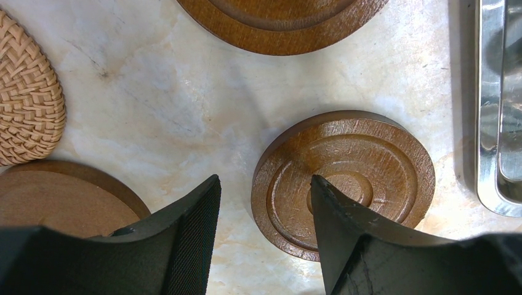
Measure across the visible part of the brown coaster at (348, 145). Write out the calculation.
True size ≈ 10.5 cm
Edges: (252, 210), (425, 150)
Size in pixels = √((425 − 252)² + (210 − 150)²) = 183 px
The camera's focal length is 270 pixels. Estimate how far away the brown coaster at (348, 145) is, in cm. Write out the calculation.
Depth = focal length × true size / size in pixels = 270 × 10.5 / 183 = 15.5 cm
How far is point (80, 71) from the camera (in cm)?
13.4
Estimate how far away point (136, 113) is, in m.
0.145
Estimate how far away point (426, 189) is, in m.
0.157
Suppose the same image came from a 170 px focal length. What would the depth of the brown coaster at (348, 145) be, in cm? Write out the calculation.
Depth = focal length × true size / size in pixels = 170 × 10.5 / 183 = 9.8 cm
